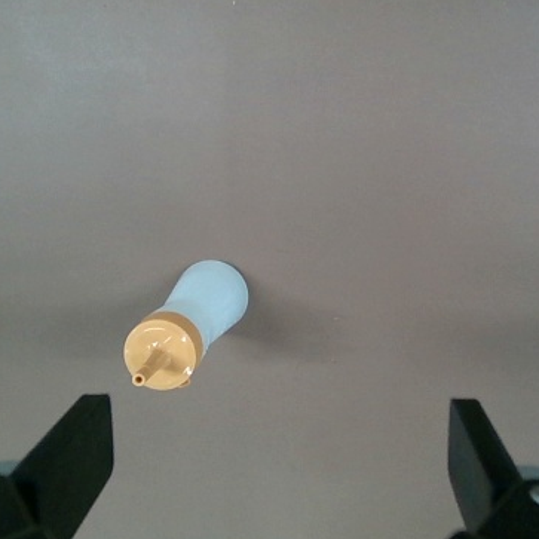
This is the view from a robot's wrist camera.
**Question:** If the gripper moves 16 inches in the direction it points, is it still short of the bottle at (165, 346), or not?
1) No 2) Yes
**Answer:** 1

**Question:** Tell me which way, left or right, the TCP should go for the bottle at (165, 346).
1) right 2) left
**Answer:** 2

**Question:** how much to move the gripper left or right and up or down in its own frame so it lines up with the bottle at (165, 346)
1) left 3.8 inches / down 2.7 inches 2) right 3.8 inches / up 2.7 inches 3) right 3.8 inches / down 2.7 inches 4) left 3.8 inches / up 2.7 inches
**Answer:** 1

